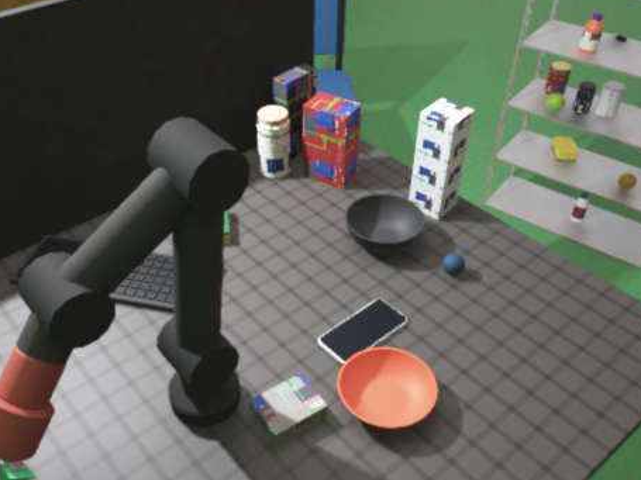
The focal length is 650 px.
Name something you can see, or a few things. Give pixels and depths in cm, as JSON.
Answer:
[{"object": "box", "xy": [440, 156], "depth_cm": 122.4}, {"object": "jar", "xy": [274, 141], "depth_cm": 134.4}, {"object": "bowl", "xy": [386, 387], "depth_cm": 98.2}]

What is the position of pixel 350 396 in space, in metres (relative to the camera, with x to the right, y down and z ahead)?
(0.044, 0.232, 0.957)

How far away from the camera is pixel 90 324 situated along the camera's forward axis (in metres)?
0.739

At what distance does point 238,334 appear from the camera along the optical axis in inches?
41.96

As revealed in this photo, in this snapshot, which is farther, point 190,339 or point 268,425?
point 268,425

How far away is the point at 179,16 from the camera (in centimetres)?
126.9

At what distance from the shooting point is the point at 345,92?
2.553 m

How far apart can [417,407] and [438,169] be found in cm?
48.4

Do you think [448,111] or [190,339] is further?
[448,111]

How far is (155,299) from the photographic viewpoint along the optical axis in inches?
43.38

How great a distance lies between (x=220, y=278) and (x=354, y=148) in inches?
24.70

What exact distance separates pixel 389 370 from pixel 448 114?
487 millimetres

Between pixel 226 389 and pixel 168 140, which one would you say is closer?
pixel 168 140

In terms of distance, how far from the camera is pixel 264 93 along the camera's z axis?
59.53 inches

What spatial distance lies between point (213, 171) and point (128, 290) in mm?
506

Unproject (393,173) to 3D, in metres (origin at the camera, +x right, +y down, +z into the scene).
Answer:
(0.158, -0.142, 1.429)

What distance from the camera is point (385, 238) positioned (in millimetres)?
1254

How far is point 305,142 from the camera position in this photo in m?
1.361
